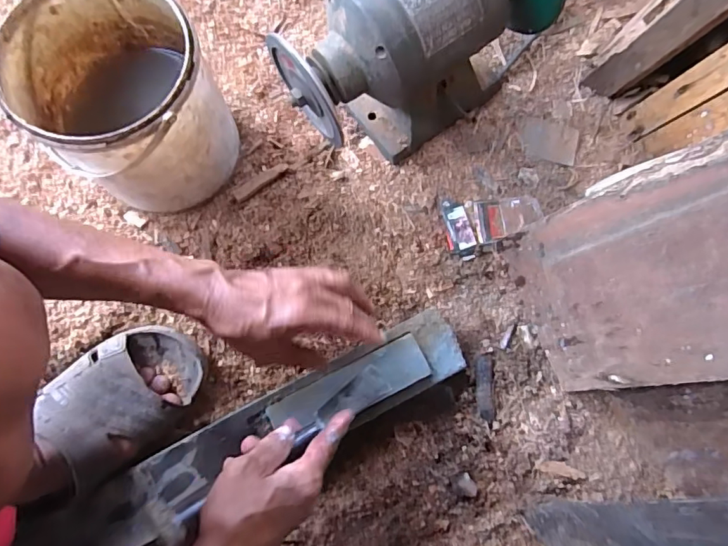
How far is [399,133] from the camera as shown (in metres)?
0.60

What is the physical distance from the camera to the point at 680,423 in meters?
0.50

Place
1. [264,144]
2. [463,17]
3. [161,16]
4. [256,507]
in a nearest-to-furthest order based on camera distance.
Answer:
[256,507], [463,17], [161,16], [264,144]

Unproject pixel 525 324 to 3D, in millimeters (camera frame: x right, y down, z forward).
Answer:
(188, 60, 572)

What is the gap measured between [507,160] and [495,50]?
0.15 m

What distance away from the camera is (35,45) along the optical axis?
49.7 centimetres

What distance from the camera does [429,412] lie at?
566mm

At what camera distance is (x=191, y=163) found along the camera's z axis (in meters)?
0.52

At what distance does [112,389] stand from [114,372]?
17 mm

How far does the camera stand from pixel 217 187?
599mm

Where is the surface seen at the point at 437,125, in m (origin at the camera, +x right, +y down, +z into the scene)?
(0.090, -0.180, 0.607)

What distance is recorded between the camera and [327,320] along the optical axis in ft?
1.44

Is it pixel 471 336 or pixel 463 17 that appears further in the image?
pixel 471 336

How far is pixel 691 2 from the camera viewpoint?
455mm

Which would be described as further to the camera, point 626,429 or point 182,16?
point 626,429

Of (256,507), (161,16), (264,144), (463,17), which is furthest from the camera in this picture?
(264,144)

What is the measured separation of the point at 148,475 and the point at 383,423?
255mm

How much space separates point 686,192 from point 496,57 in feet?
1.10

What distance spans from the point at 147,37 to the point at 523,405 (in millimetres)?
583

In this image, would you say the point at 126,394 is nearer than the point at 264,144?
Yes

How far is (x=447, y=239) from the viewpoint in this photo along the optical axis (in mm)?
584

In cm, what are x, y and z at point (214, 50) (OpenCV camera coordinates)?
(-19.5, -29.0, 65.8)

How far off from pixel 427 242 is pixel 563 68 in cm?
29.4
